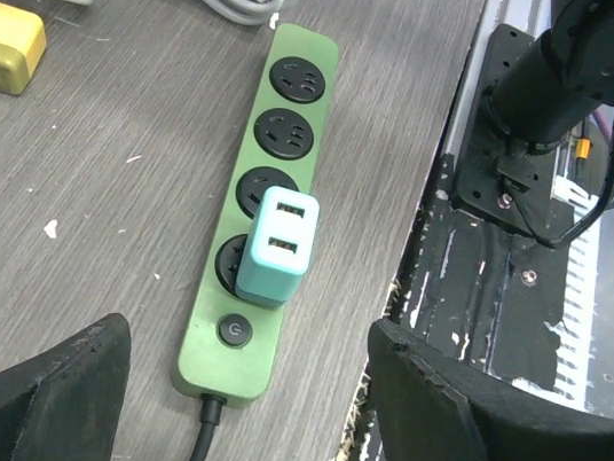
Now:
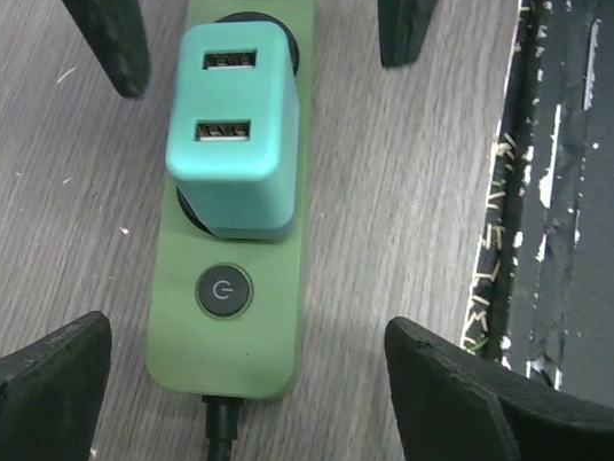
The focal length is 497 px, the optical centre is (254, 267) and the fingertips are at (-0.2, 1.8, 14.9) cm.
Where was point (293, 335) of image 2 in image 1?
[271, 365]
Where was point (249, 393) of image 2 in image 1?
[238, 394]
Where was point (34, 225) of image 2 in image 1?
[91, 255]
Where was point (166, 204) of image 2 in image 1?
[208, 269]
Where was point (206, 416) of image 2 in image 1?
[199, 408]
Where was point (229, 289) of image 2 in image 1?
[239, 330]
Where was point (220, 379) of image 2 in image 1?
[222, 381]
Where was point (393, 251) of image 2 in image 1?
[325, 332]
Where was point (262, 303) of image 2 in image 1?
[256, 342]
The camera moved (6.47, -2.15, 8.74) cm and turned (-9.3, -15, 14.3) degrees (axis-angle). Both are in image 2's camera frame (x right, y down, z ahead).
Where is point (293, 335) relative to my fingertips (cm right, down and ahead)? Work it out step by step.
Same point in image 1: (271, 365)
Lens distortion: small
With the camera's turn undone = (271, 365) rotated by (9.3, 15, -14.3) degrees = (418, 262)
Disparity in x = 418 - 293 = 125 px
Pixels from centre = 418 - 254 = 164 px
Depth = (focal length × move right - pixels from centre × move ahead) / disparity = (497 × 6.47 - 164 × 8.74) / 125 = (3215.59 - 1433.36) / 125 = 1782.23 / 125 = 14.3 cm
Right of the camera = (x - centre x) × depth / focal length = (293 - 254) × 14.3 / 497 = 1.1 cm
Down from the camera = (y - centre y) × depth / focal length = (335 - 267) × 14.3 / 497 = 2.0 cm
From the fingertips = (right, down, depth) - fingertips = (1.1, 2.0, 14.3) - (-0.2, 1.8, 14.9) = (1.3, 0.2, -0.6) cm
Between the fingers? yes
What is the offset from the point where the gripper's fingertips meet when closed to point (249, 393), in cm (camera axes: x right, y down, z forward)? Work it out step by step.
Same point in image 1: (238, 394)
Lens distortion: small
With the camera's turn undone = (238, 394) rotated by (9.3, 15, -14.3) degrees = (390, 298)
Disparity in x = 390 - 249 = 141 px
Pixels from centre = 390 - 254 = 136 px
Depth = (focal length × move right - pixels from centre × move ahead) / disparity = (497 × 6.47 - 136 × 8.74) / 141 = (3215.59 - 1188.64) / 141 = 2026.95 / 141 = 14.4 cm
Right of the camera = (x - centre x) × depth / focal length = (249 - 254) × 14.4 / 497 = -0.1 cm
Down from the camera = (y - centre y) × depth / focal length = (393 - 267) × 14.4 / 497 = 3.7 cm
From the fingertips = (right, down, depth) - fingertips = (-0.1, 3.7, 14.4) - (-0.2, 1.8, 14.9) = (0.1, 1.9, -0.5) cm
Between the fingers? yes
